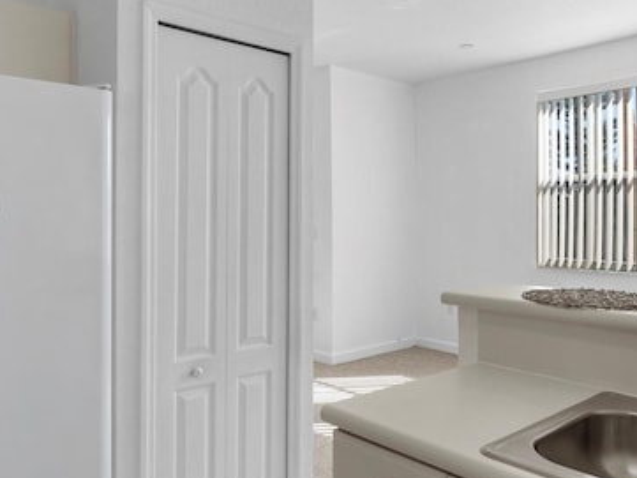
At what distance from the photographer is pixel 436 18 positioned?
414 cm

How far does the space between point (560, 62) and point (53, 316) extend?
4610 mm

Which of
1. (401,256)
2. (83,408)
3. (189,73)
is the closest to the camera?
(83,408)

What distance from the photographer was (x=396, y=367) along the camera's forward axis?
211 inches

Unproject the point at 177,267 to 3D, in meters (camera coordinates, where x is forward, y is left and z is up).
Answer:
(2.21, 0.51, -0.10)

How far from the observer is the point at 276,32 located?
2.42 meters

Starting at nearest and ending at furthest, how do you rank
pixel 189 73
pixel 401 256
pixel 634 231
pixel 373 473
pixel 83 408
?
pixel 373 473 → pixel 83 408 → pixel 189 73 → pixel 634 231 → pixel 401 256

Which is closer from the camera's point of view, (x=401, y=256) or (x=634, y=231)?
(x=634, y=231)

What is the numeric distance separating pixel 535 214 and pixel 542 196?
0.16 metres

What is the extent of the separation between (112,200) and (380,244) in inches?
163

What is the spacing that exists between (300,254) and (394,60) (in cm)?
329

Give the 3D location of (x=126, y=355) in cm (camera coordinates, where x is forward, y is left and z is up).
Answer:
(208, 65, -39)

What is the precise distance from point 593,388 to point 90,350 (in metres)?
1.41

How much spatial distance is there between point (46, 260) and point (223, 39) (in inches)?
42.2

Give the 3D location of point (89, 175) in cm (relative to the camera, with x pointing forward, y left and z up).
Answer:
(182, 68, 19)

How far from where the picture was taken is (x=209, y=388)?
2.31m

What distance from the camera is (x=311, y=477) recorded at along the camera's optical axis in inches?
103

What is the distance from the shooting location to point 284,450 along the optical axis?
8.34 feet

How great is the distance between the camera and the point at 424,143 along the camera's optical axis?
610cm

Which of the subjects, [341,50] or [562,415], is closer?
[562,415]

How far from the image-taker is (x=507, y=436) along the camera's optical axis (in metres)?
1.23

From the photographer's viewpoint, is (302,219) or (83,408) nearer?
(83,408)

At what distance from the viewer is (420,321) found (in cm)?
623
